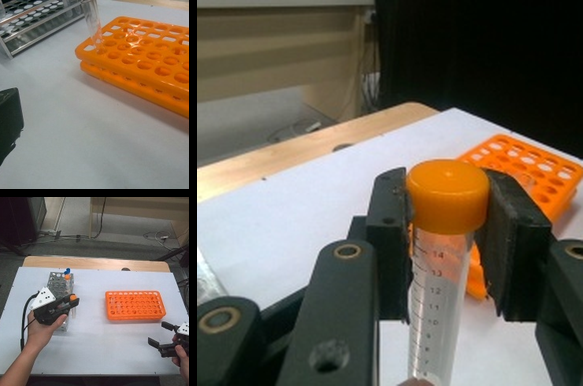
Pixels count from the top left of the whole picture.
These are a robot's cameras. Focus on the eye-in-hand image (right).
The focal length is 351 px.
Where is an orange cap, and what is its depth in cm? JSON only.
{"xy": [448, 196], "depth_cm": 9.0}
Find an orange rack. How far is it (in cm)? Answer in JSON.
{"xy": [540, 164], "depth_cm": 42.5}
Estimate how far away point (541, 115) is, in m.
1.197
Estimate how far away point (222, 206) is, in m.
0.371
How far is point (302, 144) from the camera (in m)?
0.545
